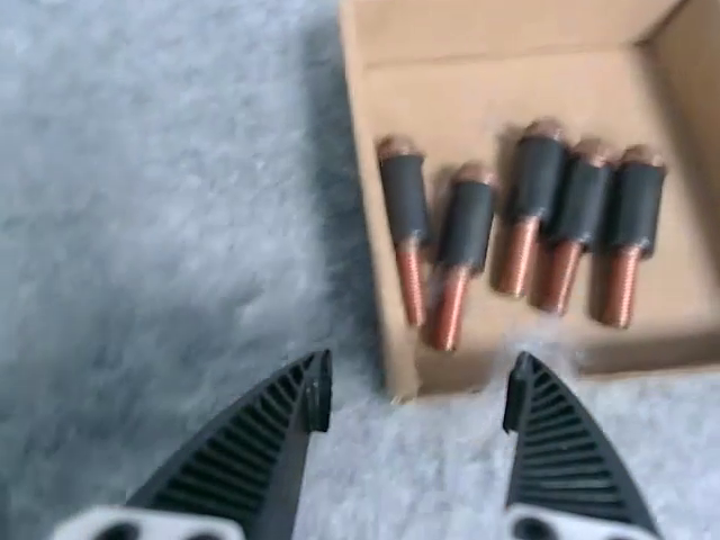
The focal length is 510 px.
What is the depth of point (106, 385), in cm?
17.3
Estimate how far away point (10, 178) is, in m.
0.198
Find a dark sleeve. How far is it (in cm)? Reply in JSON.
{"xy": [404, 197], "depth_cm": 18.6}
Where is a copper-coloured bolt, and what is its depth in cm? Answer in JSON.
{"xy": [449, 309], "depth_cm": 17.8}
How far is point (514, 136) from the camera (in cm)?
21.5
